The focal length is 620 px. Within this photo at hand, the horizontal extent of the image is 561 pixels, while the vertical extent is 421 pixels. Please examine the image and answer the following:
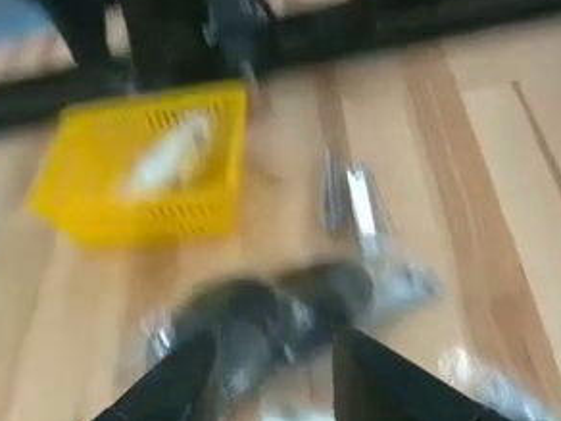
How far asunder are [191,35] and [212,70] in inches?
1.42

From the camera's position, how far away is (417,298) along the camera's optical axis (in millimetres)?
382

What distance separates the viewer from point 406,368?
0.09 m

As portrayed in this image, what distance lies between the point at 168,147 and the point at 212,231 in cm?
6.8

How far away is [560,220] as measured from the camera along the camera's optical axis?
0.41 metres

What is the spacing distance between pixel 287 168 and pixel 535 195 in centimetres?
17.5

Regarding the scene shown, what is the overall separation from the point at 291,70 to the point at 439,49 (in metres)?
0.13

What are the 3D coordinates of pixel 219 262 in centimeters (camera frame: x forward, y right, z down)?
(43.7, -4.3, 3.7)

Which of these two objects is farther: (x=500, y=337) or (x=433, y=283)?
(x=433, y=283)

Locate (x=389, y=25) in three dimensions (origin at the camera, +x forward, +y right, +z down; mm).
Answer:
(558, 92, -159)

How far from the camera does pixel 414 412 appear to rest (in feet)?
0.24

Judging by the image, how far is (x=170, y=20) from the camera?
1.700 feet

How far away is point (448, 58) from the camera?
540mm

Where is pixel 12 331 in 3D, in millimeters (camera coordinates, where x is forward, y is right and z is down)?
(430, -194, 87)

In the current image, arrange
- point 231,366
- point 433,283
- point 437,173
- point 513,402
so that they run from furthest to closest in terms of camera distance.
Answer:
1. point 437,173
2. point 433,283
3. point 231,366
4. point 513,402

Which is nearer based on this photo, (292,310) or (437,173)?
(292,310)

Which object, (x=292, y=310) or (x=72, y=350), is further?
(x=72, y=350)

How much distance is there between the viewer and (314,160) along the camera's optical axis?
19.25 inches

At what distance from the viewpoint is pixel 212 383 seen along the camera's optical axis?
83 mm

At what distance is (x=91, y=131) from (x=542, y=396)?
377 mm

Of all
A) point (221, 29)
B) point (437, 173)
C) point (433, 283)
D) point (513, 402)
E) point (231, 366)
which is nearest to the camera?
point (513, 402)

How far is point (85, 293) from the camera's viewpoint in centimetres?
44.3

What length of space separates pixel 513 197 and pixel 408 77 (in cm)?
15.5
